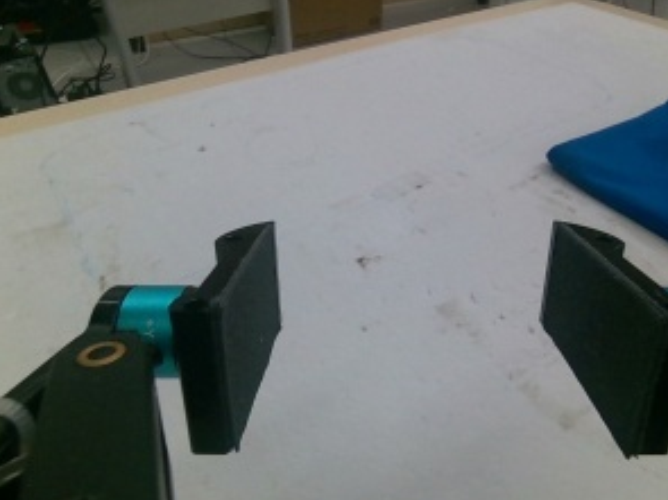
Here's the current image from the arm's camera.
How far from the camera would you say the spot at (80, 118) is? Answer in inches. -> approximately 14.9 inches
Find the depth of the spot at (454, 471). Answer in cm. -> approximately 17.1 centimetres
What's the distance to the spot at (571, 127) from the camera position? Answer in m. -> approximately 0.355 metres
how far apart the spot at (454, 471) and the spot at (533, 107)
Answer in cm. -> approximately 30.7 centimetres
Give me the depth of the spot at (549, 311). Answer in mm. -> approximately 115 millimetres
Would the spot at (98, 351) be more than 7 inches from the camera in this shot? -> no
